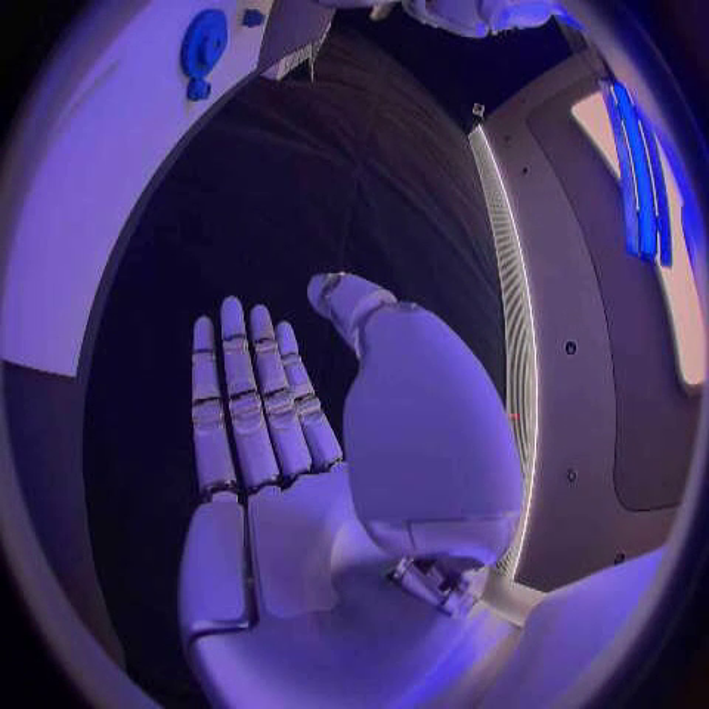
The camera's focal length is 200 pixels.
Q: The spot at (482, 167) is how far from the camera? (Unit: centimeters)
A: 132.6 centimeters
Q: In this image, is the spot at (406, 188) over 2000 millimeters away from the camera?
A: no
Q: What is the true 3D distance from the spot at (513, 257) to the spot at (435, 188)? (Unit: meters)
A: 0.854 meters
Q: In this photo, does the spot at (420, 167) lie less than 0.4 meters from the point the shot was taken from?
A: no
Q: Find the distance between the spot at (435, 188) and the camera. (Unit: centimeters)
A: 89.8 centimeters
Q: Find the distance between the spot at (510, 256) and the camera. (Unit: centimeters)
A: 117.1 centimeters
